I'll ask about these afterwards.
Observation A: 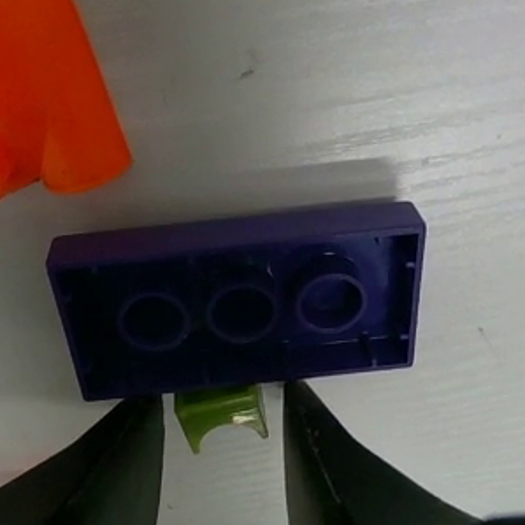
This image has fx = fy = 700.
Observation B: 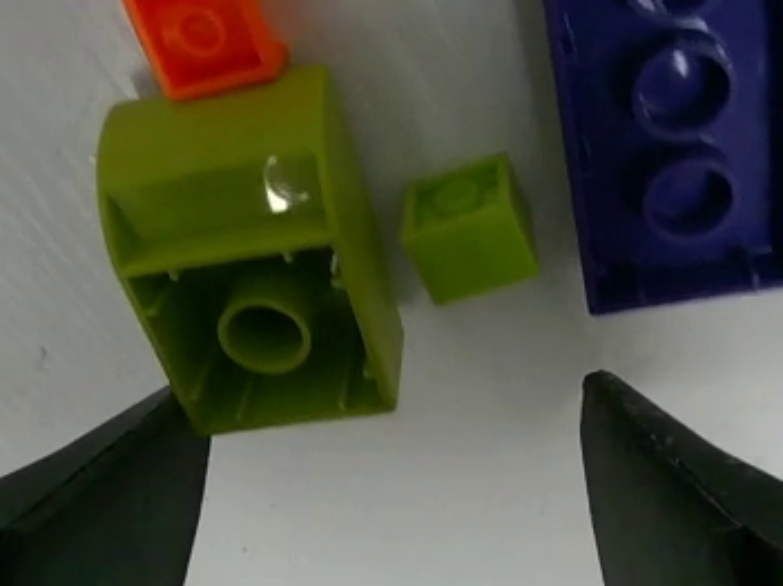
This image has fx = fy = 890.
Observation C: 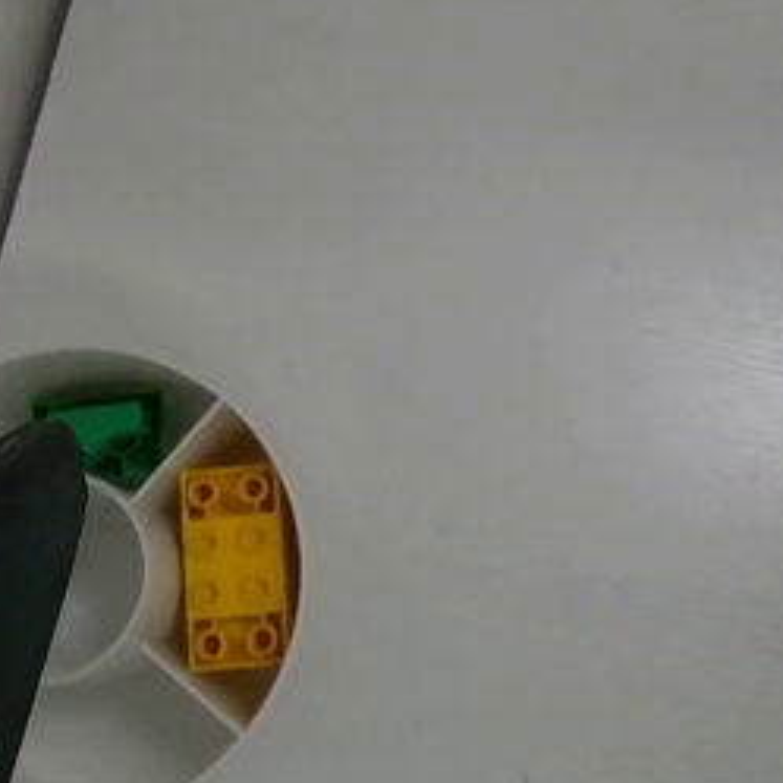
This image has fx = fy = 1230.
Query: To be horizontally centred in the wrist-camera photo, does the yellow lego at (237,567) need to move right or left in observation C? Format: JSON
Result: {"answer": "right"}
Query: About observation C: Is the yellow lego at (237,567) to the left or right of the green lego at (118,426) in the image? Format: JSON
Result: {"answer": "right"}
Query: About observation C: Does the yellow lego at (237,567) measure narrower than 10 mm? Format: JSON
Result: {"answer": false}
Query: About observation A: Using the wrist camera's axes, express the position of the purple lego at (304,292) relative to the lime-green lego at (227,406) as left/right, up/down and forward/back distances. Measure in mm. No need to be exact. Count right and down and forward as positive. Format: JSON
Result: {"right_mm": 14, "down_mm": -22, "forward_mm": -17}
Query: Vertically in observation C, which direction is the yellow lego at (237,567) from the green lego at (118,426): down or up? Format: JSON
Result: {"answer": "down"}
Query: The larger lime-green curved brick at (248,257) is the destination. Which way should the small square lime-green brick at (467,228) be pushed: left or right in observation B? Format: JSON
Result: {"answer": "left"}
